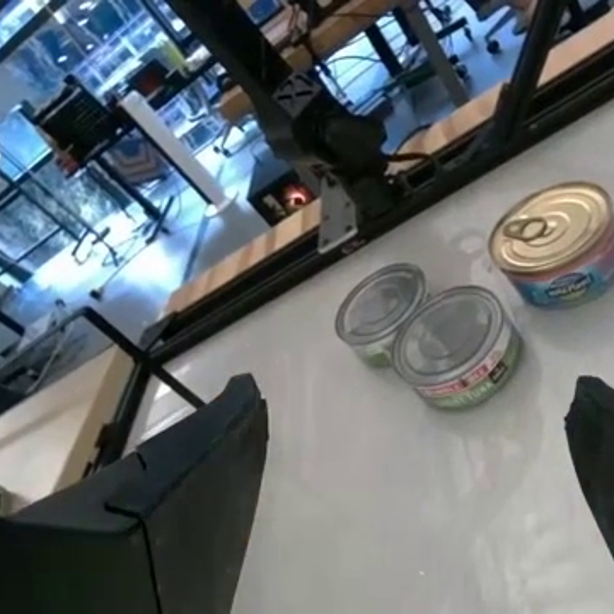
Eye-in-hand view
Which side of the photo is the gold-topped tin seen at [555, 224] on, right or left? Right.
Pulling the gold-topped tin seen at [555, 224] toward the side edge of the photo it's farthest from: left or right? Left.
